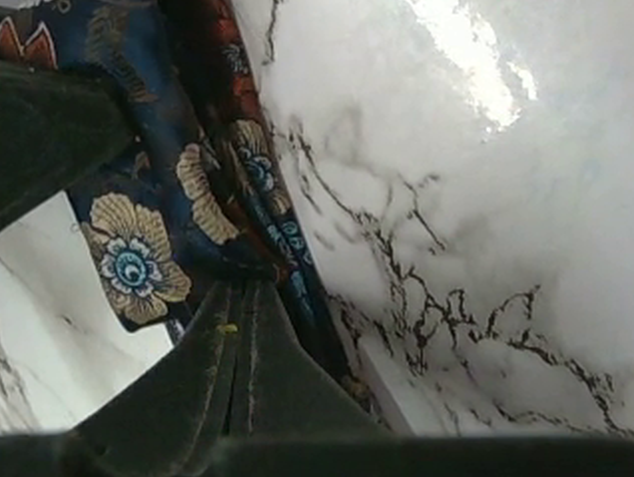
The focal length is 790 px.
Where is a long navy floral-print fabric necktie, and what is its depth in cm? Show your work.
Pixel: (190, 210)
Edge pixels: (82, 231), (272, 148)
Apparent size = sqrt((272 - 82)**2 + (231 - 148)**2) = 207 px
Physical size ~ 3.9 cm
Distance from the camera = focal length * physical size / apparent size = 790 * 3.9 / 207 = 14.9 cm
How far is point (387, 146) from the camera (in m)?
0.135
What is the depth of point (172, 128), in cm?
13.4
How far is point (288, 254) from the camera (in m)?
0.148
